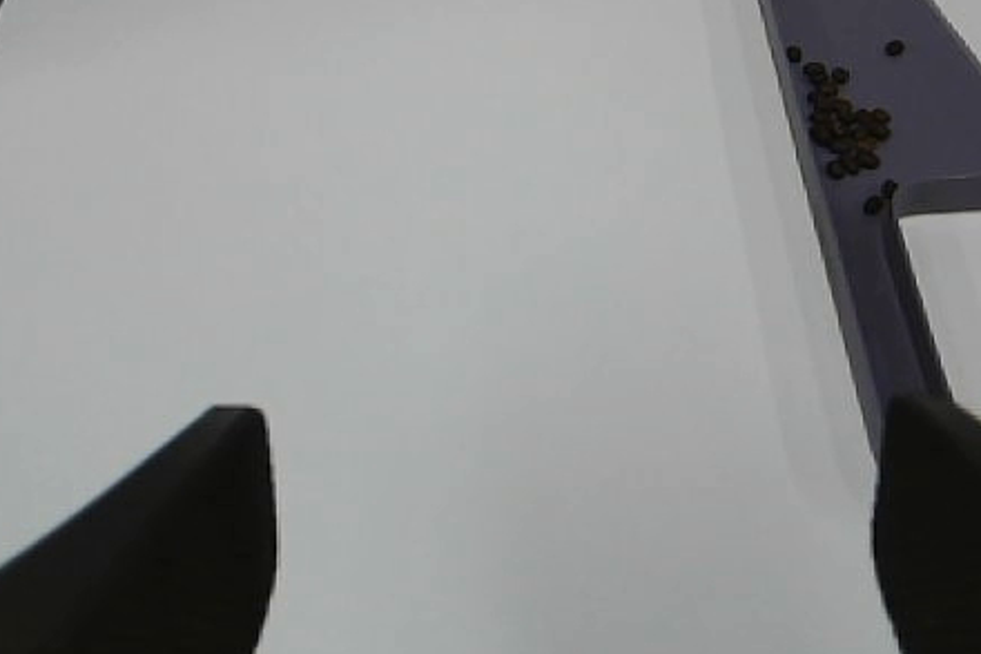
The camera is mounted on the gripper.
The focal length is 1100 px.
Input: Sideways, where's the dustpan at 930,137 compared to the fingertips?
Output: Probably 17.3 cm to the right.
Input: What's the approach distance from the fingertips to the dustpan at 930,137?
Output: Estimated 38.1 cm.
